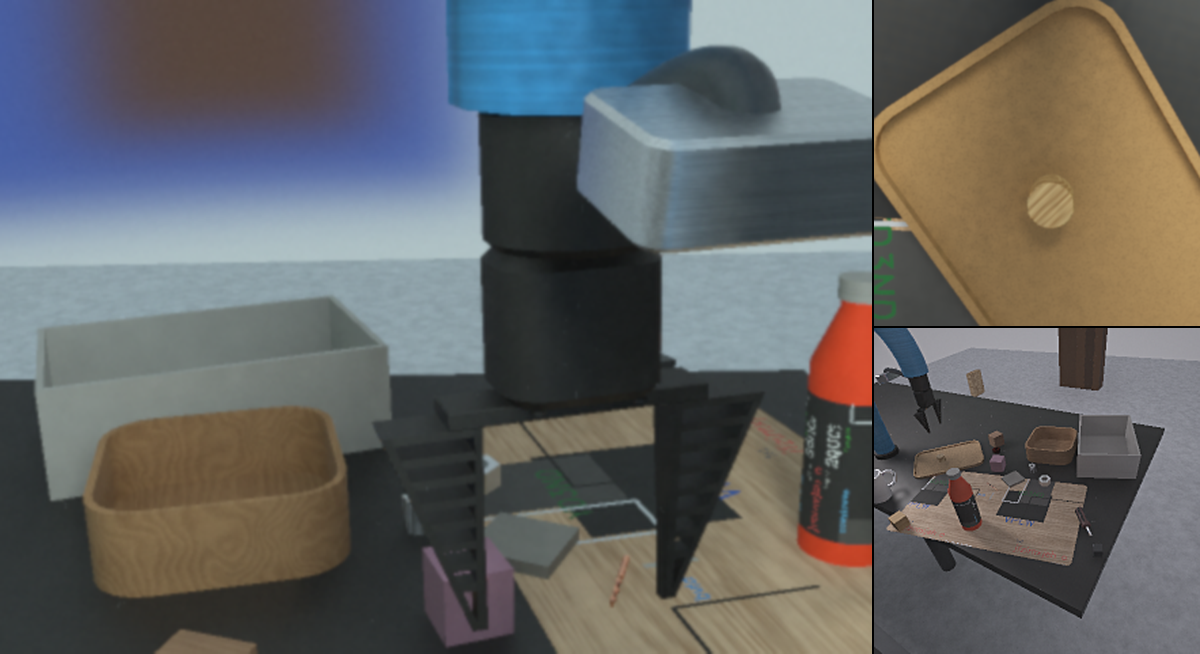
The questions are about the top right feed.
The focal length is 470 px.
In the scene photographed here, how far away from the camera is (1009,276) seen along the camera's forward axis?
12.10 inches

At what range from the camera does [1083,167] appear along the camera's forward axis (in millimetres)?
289

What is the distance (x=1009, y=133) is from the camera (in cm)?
28.8

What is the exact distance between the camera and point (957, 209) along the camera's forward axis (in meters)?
0.300

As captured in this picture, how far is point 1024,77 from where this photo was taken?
280mm

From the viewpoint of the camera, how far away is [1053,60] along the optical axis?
0.277 m

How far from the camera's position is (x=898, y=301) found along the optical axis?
318 millimetres
